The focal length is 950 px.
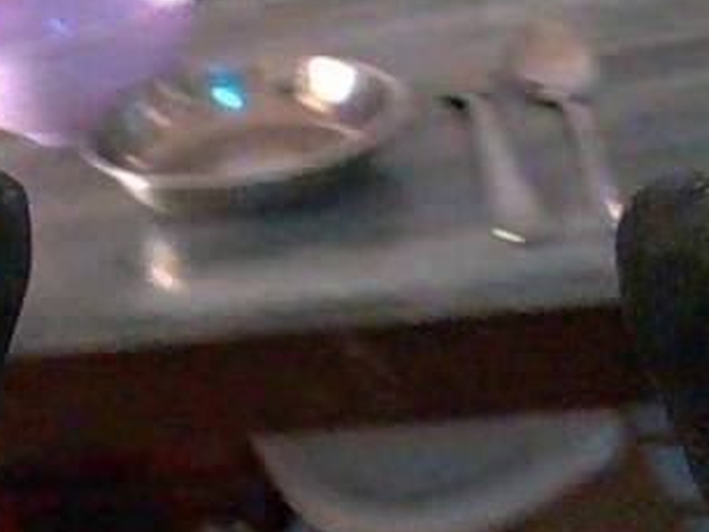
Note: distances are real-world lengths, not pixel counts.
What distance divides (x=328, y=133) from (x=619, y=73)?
0.155m

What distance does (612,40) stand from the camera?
1.650 ft

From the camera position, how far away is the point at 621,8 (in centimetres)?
55.1

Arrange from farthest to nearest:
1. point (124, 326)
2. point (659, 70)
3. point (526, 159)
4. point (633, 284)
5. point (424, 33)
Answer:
1. point (424, 33)
2. point (659, 70)
3. point (526, 159)
4. point (124, 326)
5. point (633, 284)

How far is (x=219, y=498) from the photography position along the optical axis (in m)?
0.944

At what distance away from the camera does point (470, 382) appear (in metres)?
0.341

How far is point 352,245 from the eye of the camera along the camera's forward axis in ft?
1.146

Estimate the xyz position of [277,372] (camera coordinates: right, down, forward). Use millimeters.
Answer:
(-27, 37, 334)

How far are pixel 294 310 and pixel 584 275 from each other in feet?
0.317

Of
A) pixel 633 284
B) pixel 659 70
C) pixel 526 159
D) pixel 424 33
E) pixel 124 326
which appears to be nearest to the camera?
pixel 633 284

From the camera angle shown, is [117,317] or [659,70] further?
[659,70]

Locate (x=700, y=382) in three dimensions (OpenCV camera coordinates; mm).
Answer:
(30, 10, 88)

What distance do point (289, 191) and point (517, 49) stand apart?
6.50 inches

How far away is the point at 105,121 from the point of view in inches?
16.18

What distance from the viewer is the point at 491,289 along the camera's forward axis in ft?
1.055

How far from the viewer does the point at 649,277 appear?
0.319ft

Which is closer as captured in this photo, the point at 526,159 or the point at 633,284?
the point at 633,284

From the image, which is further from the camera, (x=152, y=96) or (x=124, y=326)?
(x=152, y=96)

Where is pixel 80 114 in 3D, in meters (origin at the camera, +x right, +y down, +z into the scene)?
(-0.124, -0.068, 0.416)

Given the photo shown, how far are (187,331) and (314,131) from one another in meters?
0.123

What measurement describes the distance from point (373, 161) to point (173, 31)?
11.6 centimetres

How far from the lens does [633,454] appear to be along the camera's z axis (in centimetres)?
86.2

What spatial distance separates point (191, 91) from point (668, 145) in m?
0.206
